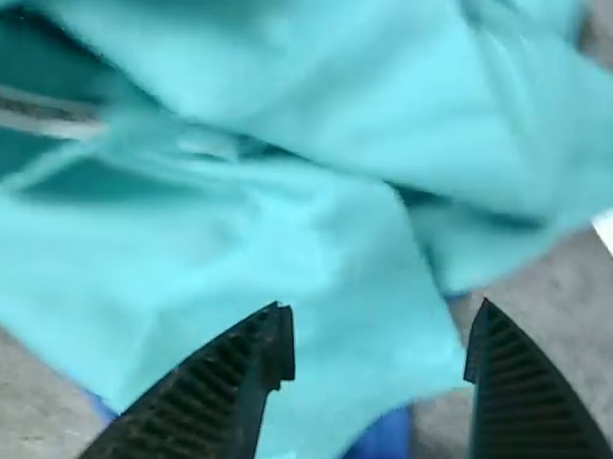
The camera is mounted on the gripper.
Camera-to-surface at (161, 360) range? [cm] 18.8
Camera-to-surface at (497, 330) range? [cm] 11.7
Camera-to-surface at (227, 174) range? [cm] 16.8
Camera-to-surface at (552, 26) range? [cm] 15.3
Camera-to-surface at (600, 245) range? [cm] 17.4
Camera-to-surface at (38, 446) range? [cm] 21.8
